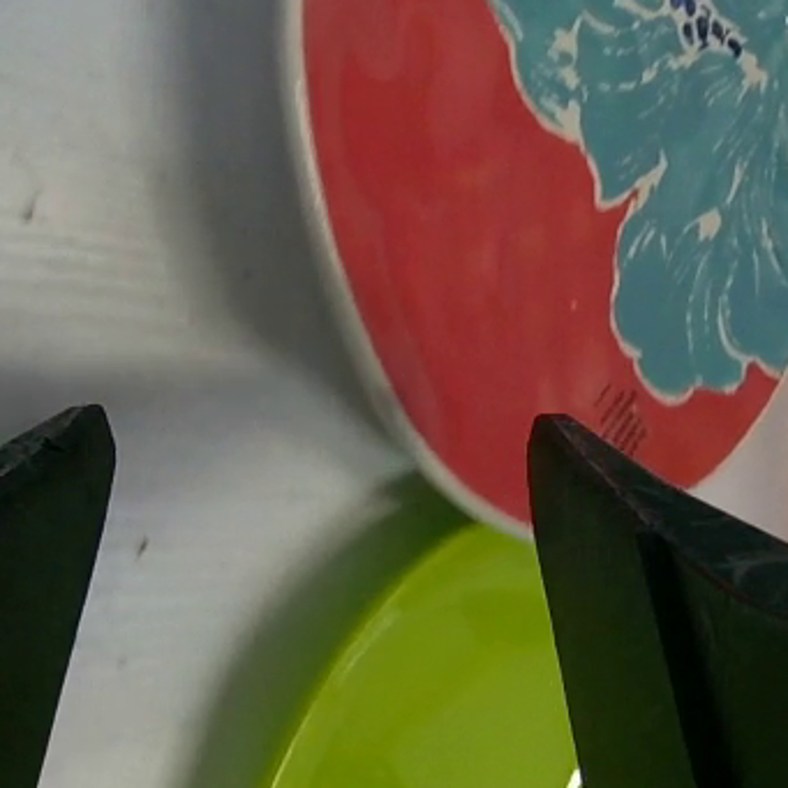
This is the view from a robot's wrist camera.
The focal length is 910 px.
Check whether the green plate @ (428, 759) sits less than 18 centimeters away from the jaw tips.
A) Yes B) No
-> A)
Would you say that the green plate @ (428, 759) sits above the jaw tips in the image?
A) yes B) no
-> B)
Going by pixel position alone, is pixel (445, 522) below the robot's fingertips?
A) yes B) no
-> A)
